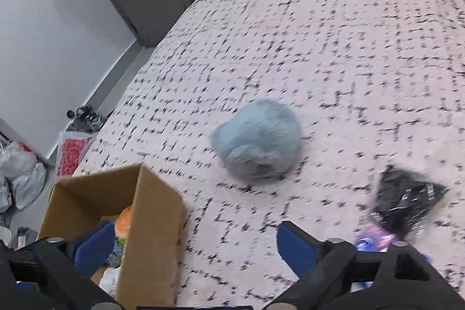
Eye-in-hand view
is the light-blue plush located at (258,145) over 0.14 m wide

no

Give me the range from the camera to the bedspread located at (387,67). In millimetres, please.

331 mm

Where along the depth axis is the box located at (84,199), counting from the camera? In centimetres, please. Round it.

39 cm

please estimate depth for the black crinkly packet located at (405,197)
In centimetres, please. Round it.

21 cm

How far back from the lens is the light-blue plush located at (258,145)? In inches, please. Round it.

11 in

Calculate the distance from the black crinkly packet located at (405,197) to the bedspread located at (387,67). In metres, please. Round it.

0.21 m

